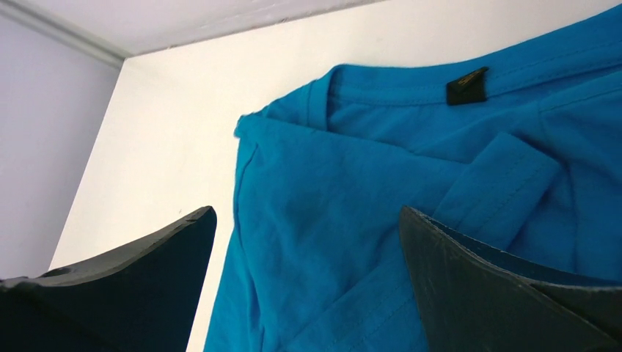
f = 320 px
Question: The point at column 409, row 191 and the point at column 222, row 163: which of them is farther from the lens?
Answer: the point at column 222, row 163

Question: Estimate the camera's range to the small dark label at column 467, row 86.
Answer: ~0.153 m

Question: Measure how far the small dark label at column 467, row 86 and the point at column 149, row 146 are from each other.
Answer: ~0.350 m

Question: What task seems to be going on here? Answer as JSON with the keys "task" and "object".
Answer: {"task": "handling or folding cloth", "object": "blue fabric item"}

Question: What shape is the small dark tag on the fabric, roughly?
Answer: Roughly square

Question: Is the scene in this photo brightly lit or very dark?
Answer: Brightly lit

